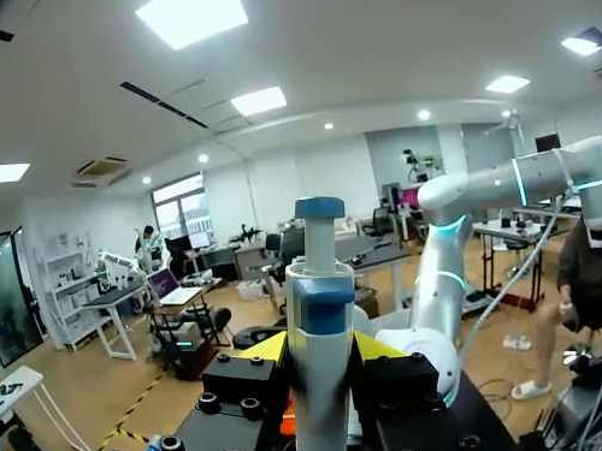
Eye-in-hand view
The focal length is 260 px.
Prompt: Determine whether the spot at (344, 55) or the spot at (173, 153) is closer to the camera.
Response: the spot at (344, 55)

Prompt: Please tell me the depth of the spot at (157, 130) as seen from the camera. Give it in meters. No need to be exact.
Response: approximately 2.8 m

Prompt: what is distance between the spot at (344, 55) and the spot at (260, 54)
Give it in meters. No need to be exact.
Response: approximately 0.8 m

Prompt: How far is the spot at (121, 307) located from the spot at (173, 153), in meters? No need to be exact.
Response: approximately 3.0 m

